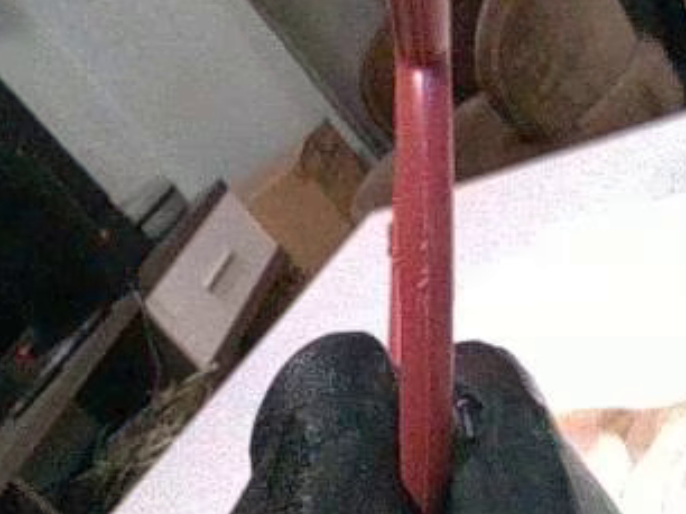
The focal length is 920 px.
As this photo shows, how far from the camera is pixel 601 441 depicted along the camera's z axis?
299 millimetres

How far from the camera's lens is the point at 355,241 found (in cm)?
73.1

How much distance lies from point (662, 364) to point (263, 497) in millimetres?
275

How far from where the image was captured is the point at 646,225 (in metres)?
0.422

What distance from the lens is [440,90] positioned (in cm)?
6.7

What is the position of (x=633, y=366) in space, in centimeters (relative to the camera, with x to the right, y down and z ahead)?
(10.6, 4.0, 33.0)

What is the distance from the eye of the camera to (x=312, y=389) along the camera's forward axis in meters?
0.078

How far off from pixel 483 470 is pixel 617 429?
24.9cm

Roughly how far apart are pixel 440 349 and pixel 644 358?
0.924 feet

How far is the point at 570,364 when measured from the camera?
0.364 metres

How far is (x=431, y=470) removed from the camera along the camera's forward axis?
0.070 m

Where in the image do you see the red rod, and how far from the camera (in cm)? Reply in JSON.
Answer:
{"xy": [404, 32], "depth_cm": 6.7}

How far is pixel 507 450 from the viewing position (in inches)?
2.77

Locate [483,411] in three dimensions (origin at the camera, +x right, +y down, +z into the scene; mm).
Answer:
(12, 13, 75)
